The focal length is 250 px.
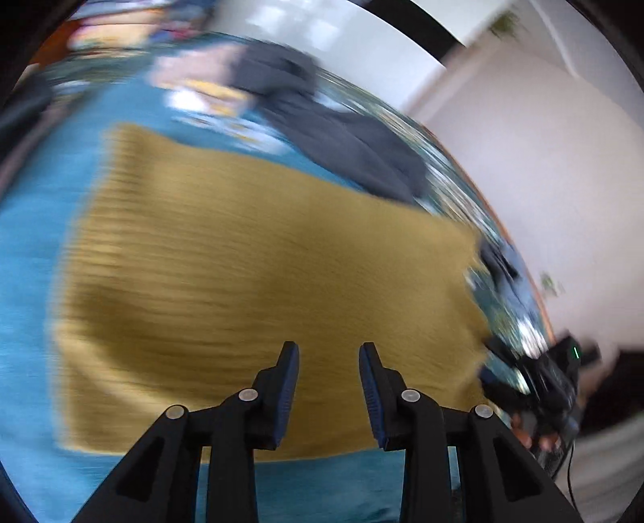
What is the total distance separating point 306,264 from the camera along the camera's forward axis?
19.5 cm

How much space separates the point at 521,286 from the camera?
1.377ft

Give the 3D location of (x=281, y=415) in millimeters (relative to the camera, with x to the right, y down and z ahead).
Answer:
(-14, 45, 72)

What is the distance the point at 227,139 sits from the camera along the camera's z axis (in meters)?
0.264

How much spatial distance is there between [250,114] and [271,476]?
45.1 centimetres

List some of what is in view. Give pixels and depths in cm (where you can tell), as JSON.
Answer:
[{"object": "dark grey garment", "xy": [342, 136], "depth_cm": 34.7}, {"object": "blue bed cover", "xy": [28, 250]}, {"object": "green light", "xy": [576, 353]}, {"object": "mustard knitted sweater", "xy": [262, 262], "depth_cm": 17.5}]

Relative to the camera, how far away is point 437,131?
2.515 m

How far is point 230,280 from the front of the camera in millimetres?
156

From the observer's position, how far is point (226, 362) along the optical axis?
13.3 centimetres

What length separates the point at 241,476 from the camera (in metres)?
0.043

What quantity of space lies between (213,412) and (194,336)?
7.2 centimetres

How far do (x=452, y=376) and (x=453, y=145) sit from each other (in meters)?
3.008

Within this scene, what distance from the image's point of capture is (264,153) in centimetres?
28.4

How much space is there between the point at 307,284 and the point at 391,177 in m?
0.249

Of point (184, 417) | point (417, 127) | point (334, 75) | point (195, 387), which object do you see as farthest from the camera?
point (417, 127)

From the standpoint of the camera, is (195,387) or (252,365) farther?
(252,365)

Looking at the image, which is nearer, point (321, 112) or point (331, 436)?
point (331, 436)

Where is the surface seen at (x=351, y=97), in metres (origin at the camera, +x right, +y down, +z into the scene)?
(0.102, -0.697, 0.755)
